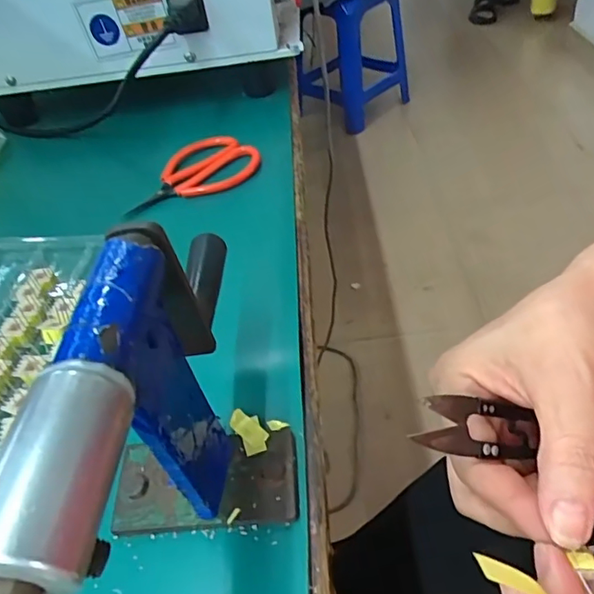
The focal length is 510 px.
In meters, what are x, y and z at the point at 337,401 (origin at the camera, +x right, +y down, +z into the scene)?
(0.080, 0.209, 1.011)

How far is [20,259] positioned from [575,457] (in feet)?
1.18

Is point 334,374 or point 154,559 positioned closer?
point 154,559

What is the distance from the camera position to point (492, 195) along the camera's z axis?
1.56 meters

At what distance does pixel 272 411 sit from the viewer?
0.977 ft

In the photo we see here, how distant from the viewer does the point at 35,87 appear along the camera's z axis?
473 millimetres

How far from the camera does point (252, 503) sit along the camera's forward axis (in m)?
0.21

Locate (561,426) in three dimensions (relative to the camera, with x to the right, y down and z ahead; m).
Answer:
(0.099, 0.048, 0.190)

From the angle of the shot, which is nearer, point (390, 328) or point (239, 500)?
point (239, 500)

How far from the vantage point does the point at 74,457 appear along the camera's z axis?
106mm

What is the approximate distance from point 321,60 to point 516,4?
113.8 cm

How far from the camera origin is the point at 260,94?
49.5 centimetres

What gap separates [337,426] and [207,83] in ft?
2.24

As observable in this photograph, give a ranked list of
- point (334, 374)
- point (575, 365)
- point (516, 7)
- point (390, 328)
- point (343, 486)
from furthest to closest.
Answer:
point (516, 7) → point (390, 328) → point (334, 374) → point (343, 486) → point (575, 365)

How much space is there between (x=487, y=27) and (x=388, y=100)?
79.9cm

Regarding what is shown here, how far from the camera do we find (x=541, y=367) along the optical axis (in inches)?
7.88

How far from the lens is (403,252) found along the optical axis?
143.0 centimetres

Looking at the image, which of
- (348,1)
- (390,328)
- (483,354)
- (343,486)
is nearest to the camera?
(483,354)

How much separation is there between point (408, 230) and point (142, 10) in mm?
1186

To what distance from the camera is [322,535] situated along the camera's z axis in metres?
0.21

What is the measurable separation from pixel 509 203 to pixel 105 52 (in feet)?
4.44

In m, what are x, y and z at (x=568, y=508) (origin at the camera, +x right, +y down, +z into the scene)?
(0.096, 0.075, 0.180)

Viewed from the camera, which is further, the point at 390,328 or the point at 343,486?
the point at 390,328
